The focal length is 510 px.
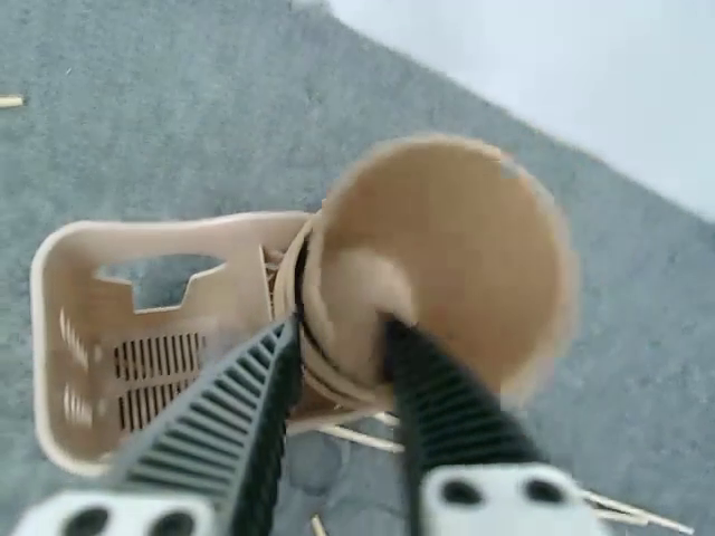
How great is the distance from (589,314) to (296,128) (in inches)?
10.36

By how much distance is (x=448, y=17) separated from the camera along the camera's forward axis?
383 mm

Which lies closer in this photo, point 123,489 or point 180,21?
point 123,489

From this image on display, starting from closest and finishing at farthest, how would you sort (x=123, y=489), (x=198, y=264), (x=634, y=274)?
(x=123, y=489) < (x=198, y=264) < (x=634, y=274)

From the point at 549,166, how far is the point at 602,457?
22.7cm

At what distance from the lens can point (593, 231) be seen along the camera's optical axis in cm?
41.1

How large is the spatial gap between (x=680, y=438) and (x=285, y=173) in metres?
0.385

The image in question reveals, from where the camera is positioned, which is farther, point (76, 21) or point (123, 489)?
point (76, 21)

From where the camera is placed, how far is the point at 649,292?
424 millimetres

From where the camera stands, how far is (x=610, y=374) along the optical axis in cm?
39.8

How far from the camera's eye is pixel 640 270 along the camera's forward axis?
424 mm

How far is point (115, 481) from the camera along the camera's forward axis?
0.079m

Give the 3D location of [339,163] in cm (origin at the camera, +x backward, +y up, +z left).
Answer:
(-35.6, 7.0, 0.5)

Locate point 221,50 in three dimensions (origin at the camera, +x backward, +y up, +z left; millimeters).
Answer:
(-339, 142, 83)

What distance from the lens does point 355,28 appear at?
0.374 metres

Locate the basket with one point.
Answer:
[67, 347]

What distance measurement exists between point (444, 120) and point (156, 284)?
240mm

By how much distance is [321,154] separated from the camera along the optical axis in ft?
1.156
